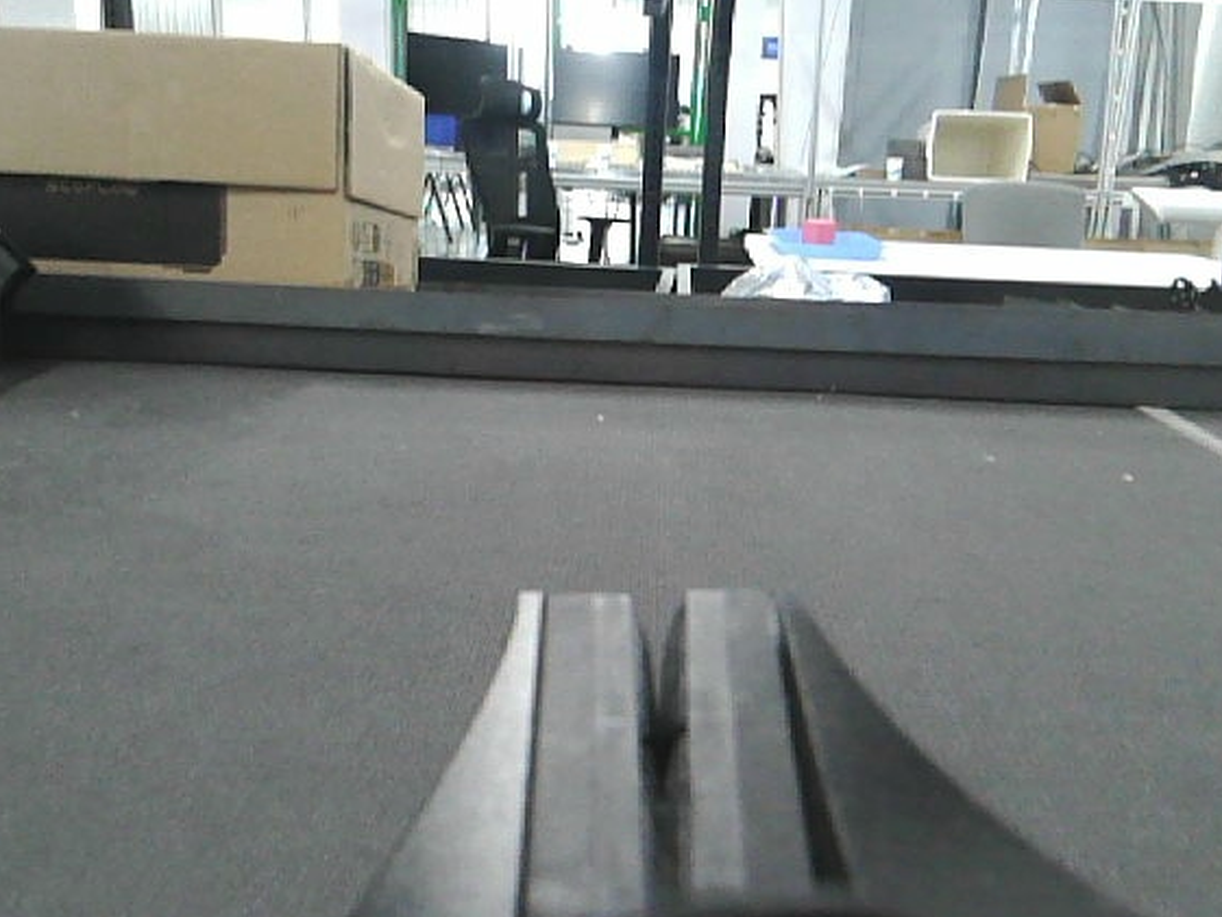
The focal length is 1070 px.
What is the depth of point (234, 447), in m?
0.743
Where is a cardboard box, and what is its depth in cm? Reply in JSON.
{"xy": [303, 136], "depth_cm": 93.9}
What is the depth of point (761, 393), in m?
0.928
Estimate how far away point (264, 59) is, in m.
0.930
